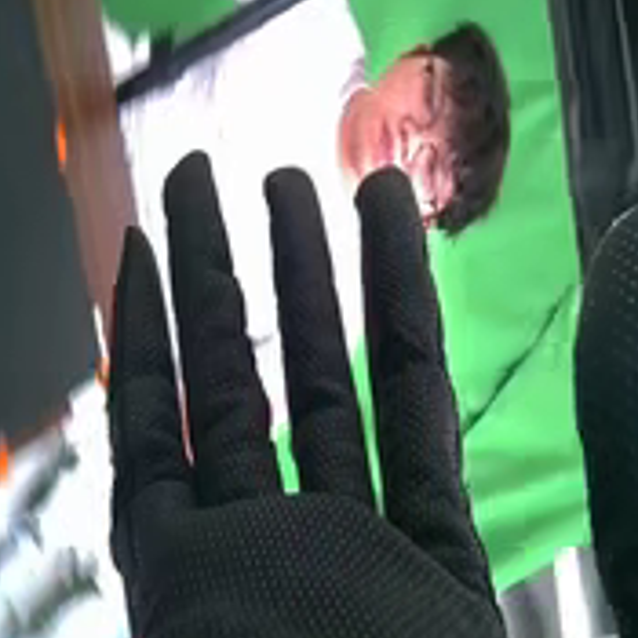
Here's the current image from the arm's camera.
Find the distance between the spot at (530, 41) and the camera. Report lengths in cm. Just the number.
136.8
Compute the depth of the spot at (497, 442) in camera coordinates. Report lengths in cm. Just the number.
143.1
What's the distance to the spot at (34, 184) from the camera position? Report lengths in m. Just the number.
0.296
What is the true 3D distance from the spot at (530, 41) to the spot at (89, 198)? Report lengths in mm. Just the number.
1416
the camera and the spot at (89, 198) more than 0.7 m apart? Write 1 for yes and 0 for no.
0
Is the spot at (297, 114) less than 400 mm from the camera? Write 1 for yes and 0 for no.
0
